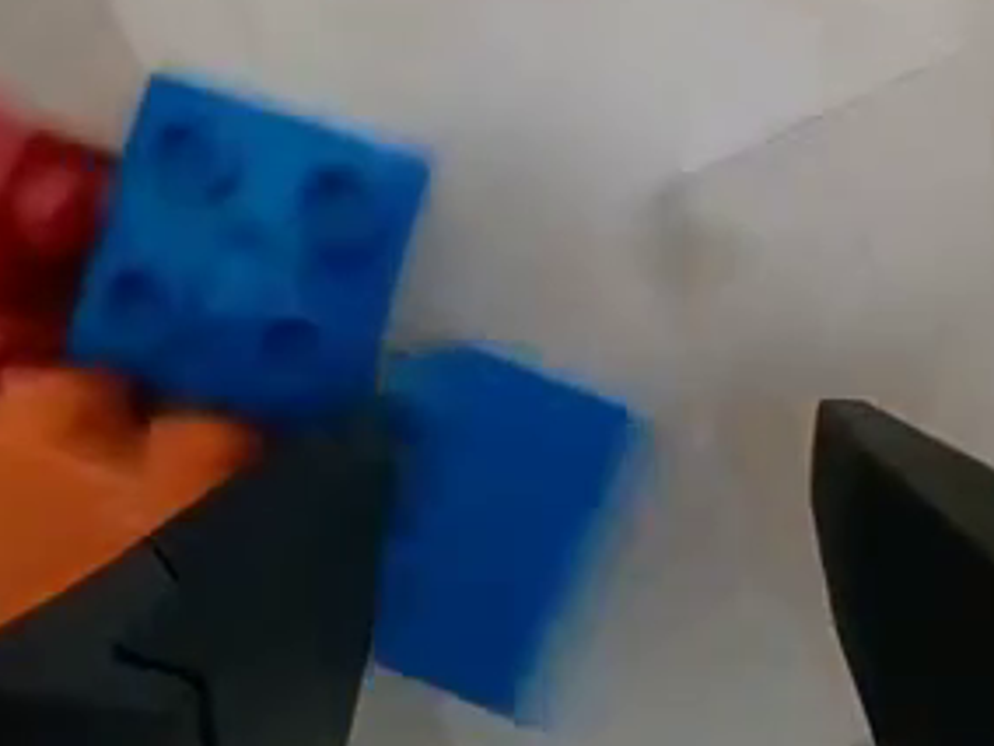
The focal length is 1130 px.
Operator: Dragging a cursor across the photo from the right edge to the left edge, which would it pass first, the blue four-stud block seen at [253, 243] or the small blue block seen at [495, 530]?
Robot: The small blue block
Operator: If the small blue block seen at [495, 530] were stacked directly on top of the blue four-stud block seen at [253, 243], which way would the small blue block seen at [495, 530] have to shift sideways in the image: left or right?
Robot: Left
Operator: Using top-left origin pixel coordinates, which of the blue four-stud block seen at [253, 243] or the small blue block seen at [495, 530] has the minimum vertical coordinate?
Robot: The blue four-stud block
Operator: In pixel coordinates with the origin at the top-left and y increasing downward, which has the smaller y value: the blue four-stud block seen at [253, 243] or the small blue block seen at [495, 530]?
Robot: The blue four-stud block
